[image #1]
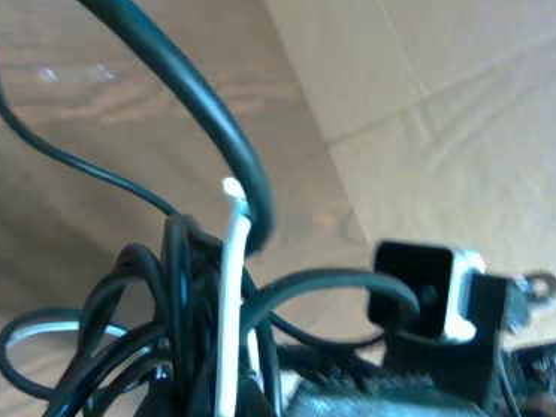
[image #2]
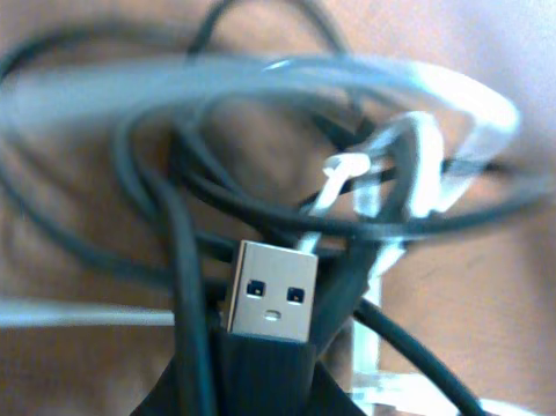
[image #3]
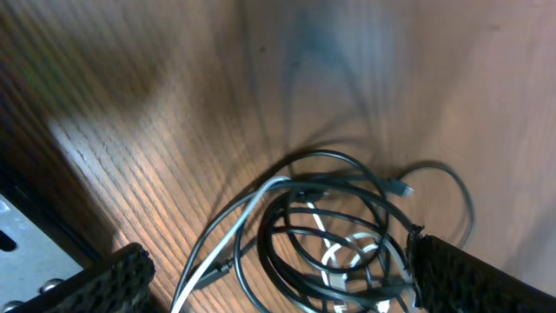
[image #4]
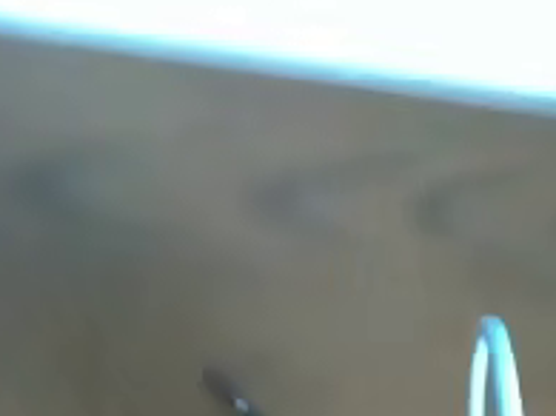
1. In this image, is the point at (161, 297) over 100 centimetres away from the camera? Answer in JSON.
{"value": false}
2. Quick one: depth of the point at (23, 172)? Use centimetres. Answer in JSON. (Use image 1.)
{"value_cm": 31.8}
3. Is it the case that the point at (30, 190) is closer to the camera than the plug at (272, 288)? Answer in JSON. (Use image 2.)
{"value": false}
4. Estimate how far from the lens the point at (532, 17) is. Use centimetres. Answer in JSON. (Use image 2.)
{"value_cm": 38.5}
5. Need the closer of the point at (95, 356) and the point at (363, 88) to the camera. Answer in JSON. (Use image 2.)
{"value": "point at (95, 356)"}
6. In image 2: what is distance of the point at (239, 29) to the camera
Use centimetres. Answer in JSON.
{"value_cm": 16.7}
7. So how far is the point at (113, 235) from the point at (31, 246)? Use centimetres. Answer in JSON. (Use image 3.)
{"value_cm": 4.6}
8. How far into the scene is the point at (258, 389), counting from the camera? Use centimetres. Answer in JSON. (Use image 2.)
{"value_cm": 7.0}
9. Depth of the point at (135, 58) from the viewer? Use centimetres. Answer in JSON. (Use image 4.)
{"value_cm": 55.9}
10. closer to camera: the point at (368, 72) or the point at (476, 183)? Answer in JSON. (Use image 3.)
{"value": "point at (368, 72)"}
